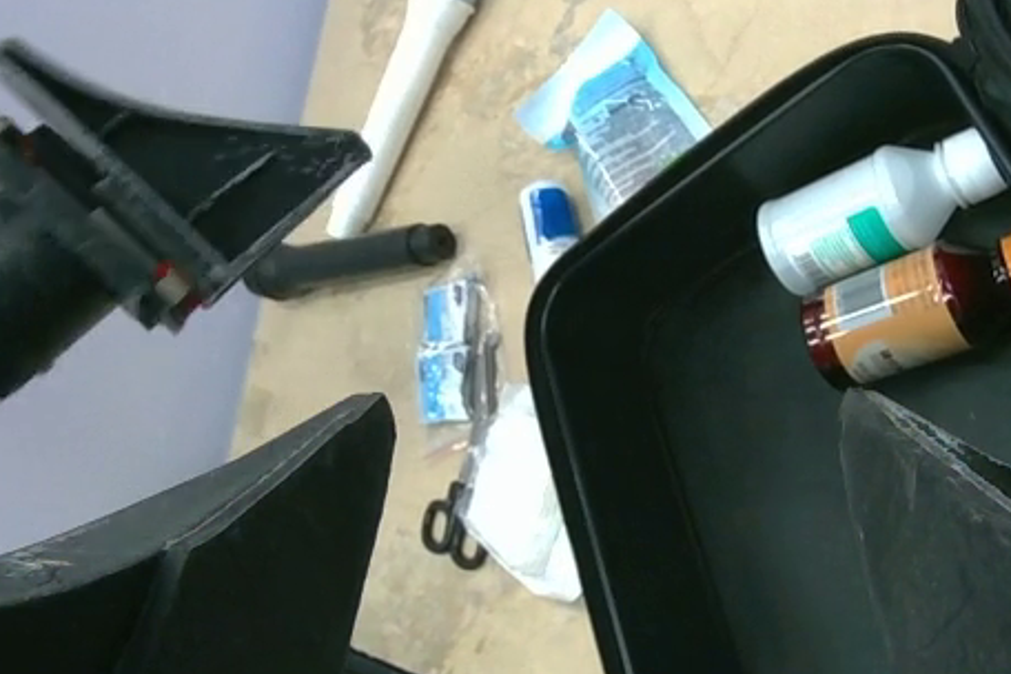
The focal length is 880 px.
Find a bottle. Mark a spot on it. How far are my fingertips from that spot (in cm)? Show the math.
Where the fingertips would meet: at (610, 413), depth ~ 14.9 cm
Bottle: at (934, 304), depth ~ 33.0 cm
Forward = object depth - fingertip depth = 33.0 - 14.9 = 18.1 cm
Right of the fingertips ~ 12.1 cm
Down from the fingertips ~ -1.9 cm
Distance = sqrt(forward**2 + right**2 + down**2) = sqrt(18.1**2 + 12.1**2 + (-1.9)**2) = 21.9 cm
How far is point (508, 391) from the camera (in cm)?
53.3
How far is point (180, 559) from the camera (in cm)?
7.8
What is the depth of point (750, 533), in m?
0.407
